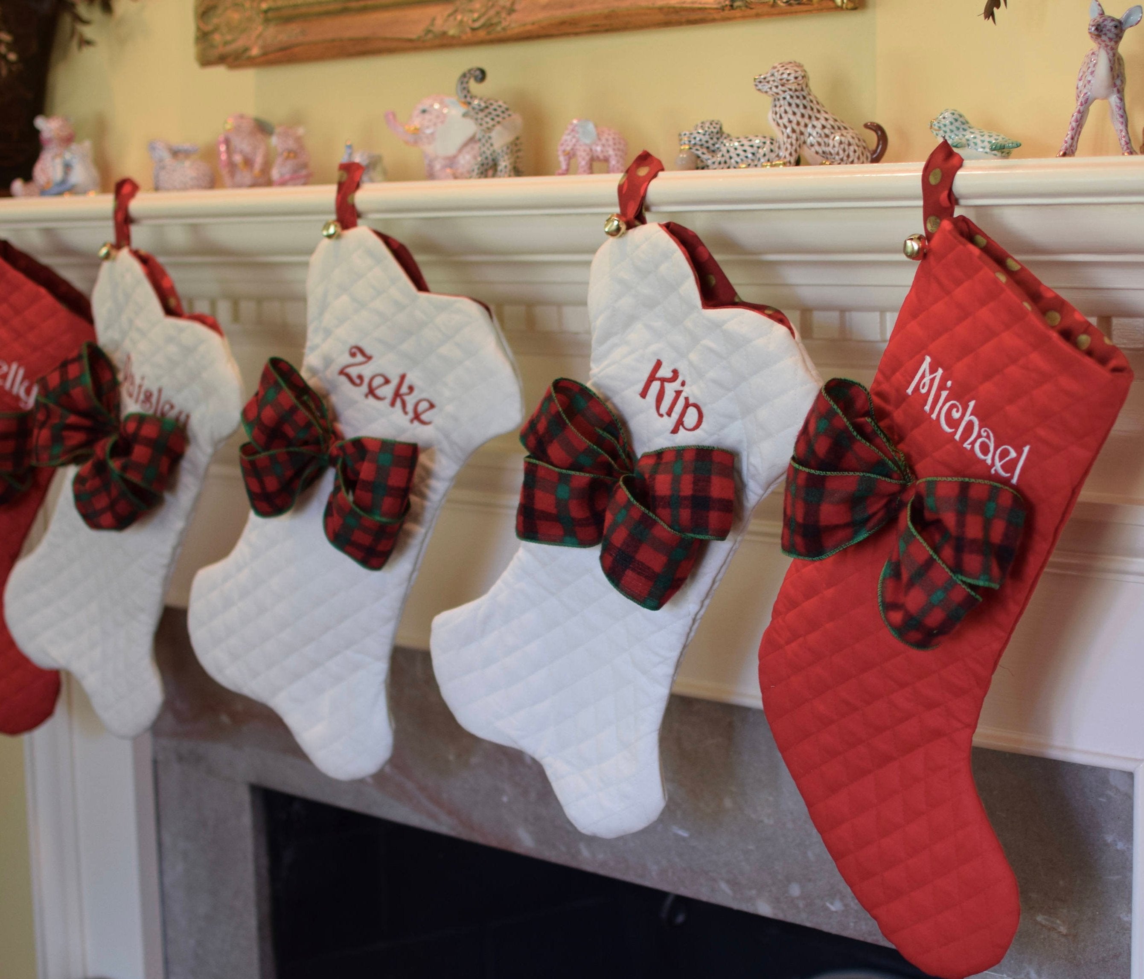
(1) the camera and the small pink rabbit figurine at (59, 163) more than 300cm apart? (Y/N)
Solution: N
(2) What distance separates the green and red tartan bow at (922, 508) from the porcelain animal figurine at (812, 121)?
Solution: My estimate is 31cm.
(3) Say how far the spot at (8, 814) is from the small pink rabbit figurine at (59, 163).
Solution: 77cm
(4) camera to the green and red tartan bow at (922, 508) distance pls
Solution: I'd say 114cm.
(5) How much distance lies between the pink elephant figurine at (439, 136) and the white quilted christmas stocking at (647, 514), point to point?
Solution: Roughly 39cm.
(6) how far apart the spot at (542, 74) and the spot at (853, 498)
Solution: Roughly 50cm.
